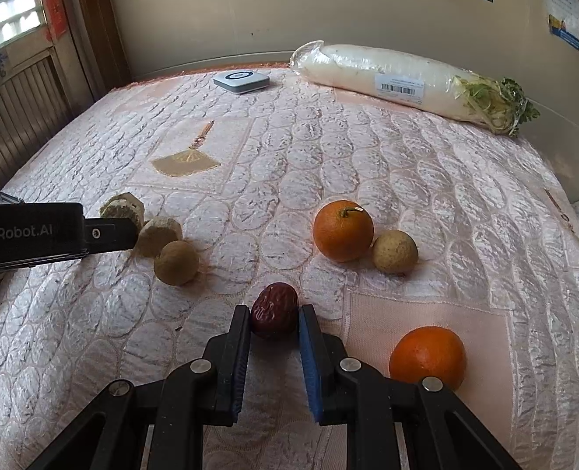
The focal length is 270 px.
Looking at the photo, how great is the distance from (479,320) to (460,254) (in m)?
0.045

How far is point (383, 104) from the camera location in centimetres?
29.3

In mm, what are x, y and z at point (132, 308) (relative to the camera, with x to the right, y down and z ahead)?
(-90, 42, 132)

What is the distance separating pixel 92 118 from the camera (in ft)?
1.252

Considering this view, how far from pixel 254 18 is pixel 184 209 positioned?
24.50 inches

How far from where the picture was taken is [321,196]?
18.6 centimetres

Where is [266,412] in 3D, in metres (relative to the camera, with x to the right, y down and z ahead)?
(-0.009, 0.076, 0.097)

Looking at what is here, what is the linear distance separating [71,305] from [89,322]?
25 millimetres

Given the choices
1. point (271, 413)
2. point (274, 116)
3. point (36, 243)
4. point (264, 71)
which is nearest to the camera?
point (36, 243)

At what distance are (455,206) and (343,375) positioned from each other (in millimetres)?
160

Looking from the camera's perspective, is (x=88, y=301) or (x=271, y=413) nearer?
(x=271, y=413)

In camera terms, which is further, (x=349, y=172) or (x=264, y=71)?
(x=264, y=71)

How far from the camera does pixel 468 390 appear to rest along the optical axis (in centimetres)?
9.3

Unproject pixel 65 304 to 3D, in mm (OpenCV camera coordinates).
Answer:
(-152, 46, 132)

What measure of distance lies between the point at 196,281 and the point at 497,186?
252 millimetres

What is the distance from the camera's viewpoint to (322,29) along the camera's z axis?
1.699ft

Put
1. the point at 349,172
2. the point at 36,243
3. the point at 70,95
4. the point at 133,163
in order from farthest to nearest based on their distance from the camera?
1. the point at 70,95
2. the point at 133,163
3. the point at 349,172
4. the point at 36,243

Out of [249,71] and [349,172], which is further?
[249,71]

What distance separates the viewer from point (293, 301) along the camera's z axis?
4.71 inches

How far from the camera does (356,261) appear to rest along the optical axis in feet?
0.487

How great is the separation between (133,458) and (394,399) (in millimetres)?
77

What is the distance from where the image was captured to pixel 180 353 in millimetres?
116

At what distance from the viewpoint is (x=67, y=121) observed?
1.624ft
